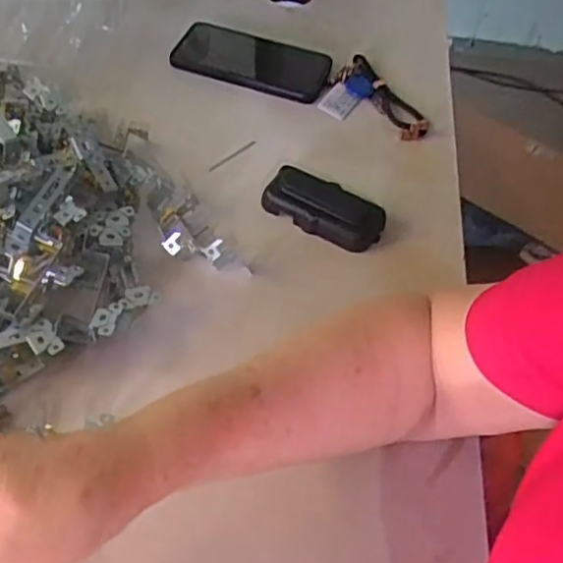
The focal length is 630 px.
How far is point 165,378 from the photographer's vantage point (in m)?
0.474

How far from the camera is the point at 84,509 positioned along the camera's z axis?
255 mm

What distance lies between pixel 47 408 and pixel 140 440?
18.9 centimetres

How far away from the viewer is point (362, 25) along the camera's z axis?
847mm

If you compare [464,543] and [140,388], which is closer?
[464,543]

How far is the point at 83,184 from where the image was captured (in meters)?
0.542

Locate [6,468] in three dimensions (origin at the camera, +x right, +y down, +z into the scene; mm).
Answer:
(-116, 78, 253)

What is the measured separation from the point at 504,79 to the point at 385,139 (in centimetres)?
199.4

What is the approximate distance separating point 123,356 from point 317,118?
13.42 inches

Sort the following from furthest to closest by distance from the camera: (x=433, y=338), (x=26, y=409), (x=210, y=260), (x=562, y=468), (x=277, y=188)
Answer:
1. (x=277, y=188)
2. (x=210, y=260)
3. (x=26, y=409)
4. (x=433, y=338)
5. (x=562, y=468)

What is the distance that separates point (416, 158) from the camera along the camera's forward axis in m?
0.651

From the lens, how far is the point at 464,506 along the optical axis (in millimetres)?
411

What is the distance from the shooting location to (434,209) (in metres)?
0.601

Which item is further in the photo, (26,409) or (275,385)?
(26,409)

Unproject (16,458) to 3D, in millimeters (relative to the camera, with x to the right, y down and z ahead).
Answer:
(-113, 75, 257)

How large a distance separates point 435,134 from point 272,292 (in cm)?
27.5

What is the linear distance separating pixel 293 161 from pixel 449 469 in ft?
1.060

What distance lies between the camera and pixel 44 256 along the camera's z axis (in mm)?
484

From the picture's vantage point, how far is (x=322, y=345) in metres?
0.367

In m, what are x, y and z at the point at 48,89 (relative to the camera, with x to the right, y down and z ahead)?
(-0.211, -0.172, 0.573)

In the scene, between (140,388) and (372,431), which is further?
(140,388)

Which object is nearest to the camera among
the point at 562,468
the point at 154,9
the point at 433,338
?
the point at 562,468

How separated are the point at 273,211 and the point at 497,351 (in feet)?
0.909
